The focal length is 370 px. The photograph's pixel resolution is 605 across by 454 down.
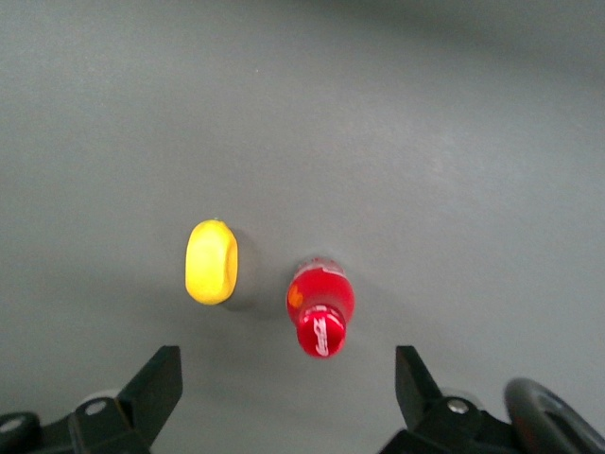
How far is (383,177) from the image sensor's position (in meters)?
0.369

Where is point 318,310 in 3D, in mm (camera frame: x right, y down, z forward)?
(6, 44, 192)

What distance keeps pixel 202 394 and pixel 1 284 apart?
0.238 meters

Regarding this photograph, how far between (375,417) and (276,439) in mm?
105

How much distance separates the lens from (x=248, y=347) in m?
0.373

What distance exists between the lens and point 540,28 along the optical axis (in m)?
0.365

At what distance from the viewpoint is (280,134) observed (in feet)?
1.212

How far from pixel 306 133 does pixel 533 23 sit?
0.256m

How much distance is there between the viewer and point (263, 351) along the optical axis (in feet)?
1.224

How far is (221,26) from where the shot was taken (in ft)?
1.207

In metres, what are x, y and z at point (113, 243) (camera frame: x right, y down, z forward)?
(-0.198, 0.017, 0.372)

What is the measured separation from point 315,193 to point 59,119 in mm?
274

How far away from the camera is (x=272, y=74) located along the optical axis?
0.368 metres

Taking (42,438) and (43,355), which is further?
(43,355)

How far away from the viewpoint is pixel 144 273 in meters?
0.373

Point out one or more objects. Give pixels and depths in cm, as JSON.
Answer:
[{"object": "yellow lemon", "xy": [210, 263], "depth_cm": 32.5}]

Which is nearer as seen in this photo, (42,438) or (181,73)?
(42,438)
